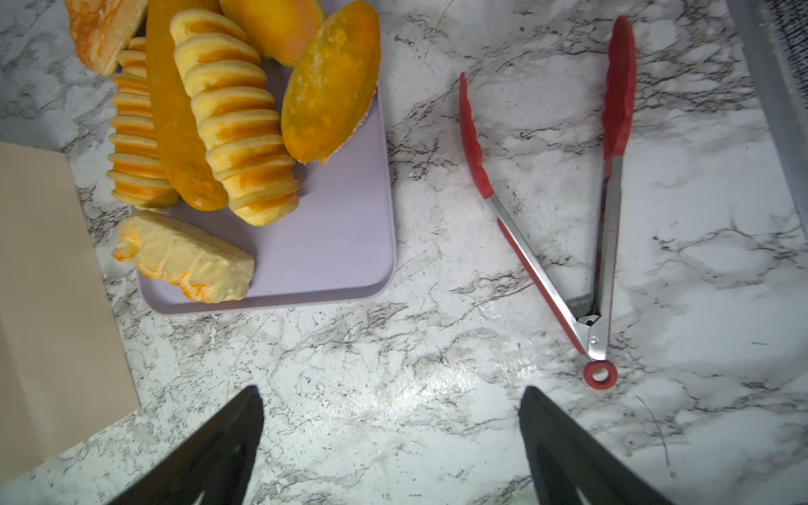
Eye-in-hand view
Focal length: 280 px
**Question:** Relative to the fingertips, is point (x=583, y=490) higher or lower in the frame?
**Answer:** In the frame, point (x=583, y=490) appears lower than the fingertips.

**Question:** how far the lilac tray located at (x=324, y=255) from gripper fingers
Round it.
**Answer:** Around 0.19m to the lilac tray located at (x=324, y=255).

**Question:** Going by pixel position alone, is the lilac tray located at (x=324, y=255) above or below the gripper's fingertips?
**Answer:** In the picture, the lilac tray located at (x=324, y=255) is above the gripper's fingertips.

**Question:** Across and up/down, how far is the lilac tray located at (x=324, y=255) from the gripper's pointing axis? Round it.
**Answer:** It's 0.07m to the left and 0.04m down in the gripper's frame.

